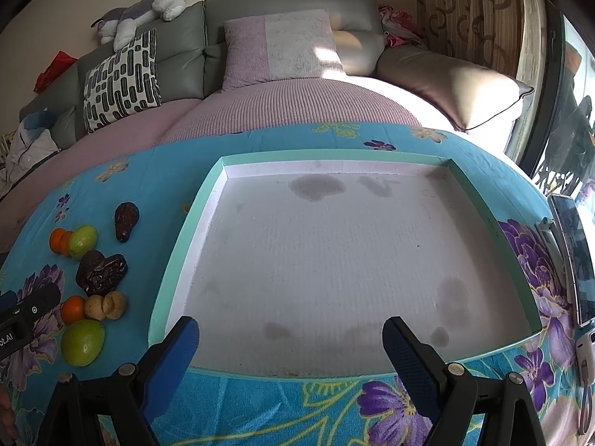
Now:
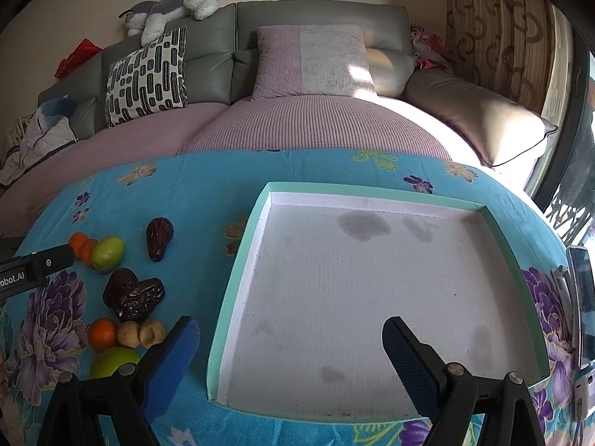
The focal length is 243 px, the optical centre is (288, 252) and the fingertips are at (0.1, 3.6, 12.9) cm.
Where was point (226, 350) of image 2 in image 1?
[173, 310]
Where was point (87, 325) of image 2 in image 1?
[61, 304]
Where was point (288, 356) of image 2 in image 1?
[233, 314]
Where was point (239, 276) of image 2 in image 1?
[187, 243]
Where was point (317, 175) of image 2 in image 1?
[275, 149]
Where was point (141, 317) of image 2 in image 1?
[105, 291]
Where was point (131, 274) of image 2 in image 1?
[99, 254]
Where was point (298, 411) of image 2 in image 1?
[242, 370]
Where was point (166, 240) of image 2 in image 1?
[131, 222]
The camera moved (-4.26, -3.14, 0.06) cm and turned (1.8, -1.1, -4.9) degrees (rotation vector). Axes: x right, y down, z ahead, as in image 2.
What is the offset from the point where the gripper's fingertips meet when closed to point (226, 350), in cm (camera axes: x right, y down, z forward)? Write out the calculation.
Match in image 1: (173, 310)
Lens distortion: too large to triangulate
Depth by eye ≈ 17.1 cm
Right of the camera ≈ -4.8 cm
Down from the camera ≈ 7.5 cm
Offset = (right, down, depth) − fingertips = (-4.8, 7.5, 17.1) − (0.1, 3.6, 12.9) = (-4.9, 3.9, 4.2) cm
Between the fingers? no
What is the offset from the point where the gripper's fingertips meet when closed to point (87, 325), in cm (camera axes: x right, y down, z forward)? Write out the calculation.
Match in image 1: (61, 304)
Lens distortion: too large to triangulate
Depth by eye ≈ 18.1 cm
Right of the camera ≈ -21.2 cm
Down from the camera ≈ 7.7 cm
Offset = (right, down, depth) − fingertips = (-21.2, 7.7, 18.1) − (0.1, 3.6, 12.9) = (-21.3, 4.1, 5.2) cm
Between the fingers? no
